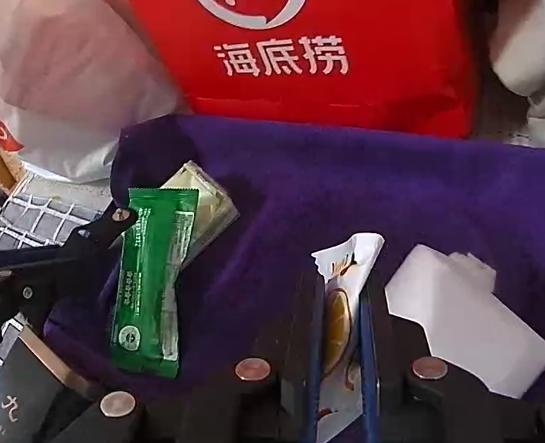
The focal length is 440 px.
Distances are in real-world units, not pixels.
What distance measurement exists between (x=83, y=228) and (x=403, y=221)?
187 millimetres

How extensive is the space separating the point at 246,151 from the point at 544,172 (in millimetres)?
211

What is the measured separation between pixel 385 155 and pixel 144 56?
0.741ft

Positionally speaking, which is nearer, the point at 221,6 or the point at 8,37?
the point at 221,6

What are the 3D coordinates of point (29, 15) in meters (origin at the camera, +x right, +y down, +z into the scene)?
(-0.198, -0.151, 0.275)

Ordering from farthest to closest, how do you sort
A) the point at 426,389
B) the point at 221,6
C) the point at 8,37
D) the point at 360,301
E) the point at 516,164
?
the point at 8,37 > the point at 221,6 > the point at 516,164 > the point at 360,301 > the point at 426,389

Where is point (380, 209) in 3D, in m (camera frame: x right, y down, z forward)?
(0.068, -0.007, 0.271)

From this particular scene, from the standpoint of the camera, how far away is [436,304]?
0.569 feet

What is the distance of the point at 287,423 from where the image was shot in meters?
0.07

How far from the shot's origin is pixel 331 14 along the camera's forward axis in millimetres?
218

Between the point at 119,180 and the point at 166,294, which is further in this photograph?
the point at 119,180

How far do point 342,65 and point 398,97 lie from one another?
39 millimetres

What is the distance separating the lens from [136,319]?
0.889 feet

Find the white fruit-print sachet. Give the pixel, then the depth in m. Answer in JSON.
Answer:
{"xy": [342, 306], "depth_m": 0.111}

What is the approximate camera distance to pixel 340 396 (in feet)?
0.36

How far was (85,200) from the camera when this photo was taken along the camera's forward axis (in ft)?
1.30

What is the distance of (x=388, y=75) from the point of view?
0.24 metres

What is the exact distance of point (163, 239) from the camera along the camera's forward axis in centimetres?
28.4
